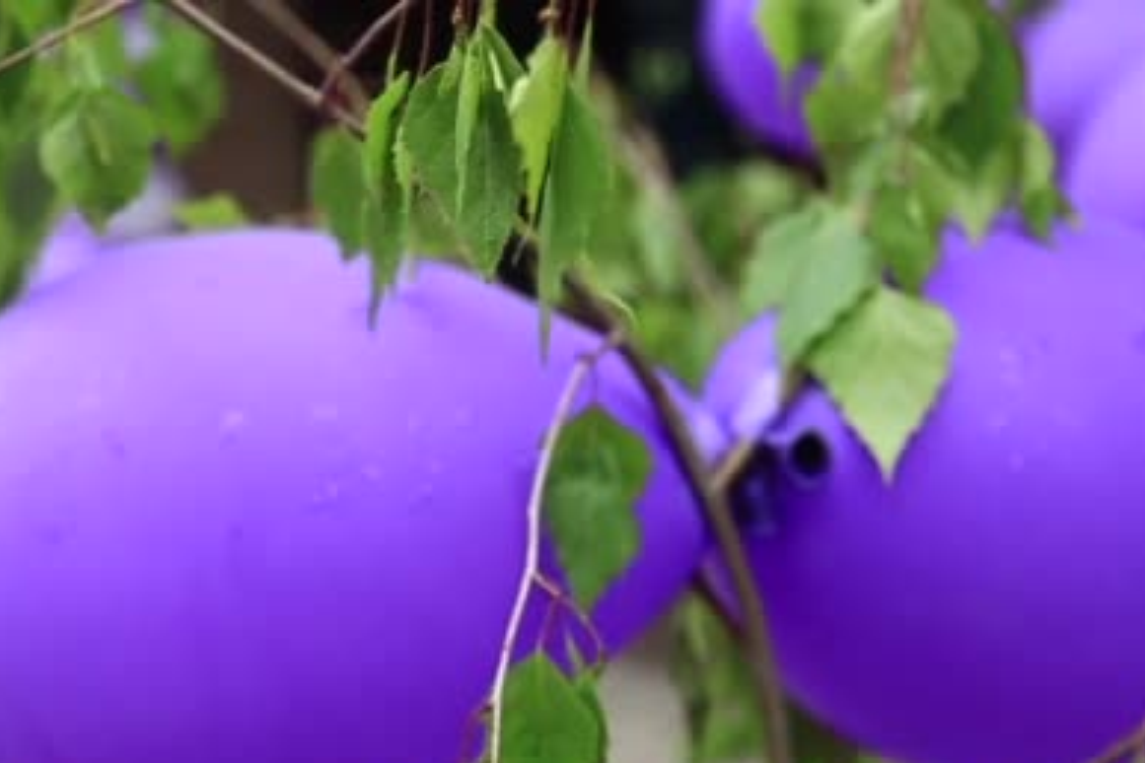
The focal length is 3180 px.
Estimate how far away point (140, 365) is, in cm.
94.1
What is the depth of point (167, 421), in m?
0.93
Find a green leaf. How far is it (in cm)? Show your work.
Location: (386, 190)
Opposite edges: (374, 323), (397, 75)
Span in the image = √((397 - 374)² + (323 - 75)²) = 249 px
Actual span ≈ 6.0 cm
Distance = focal length × actual span / span in the image = 3180 × 6.0 / 249 = 76.6 cm
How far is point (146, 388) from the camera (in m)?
0.94
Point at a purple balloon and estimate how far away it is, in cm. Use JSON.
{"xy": [235, 536], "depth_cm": 92.2}
